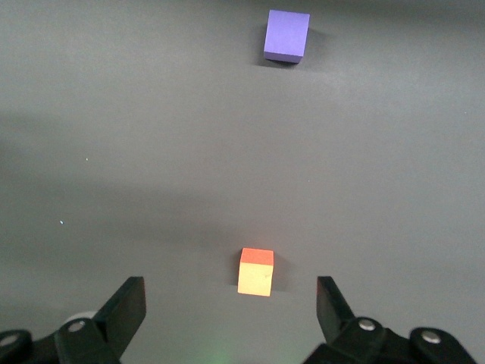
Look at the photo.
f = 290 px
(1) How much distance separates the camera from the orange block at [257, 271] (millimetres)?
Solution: It's roughly 530 mm from the lens.
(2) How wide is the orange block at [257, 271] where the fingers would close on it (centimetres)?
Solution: Somewhere near 6.0 cm.
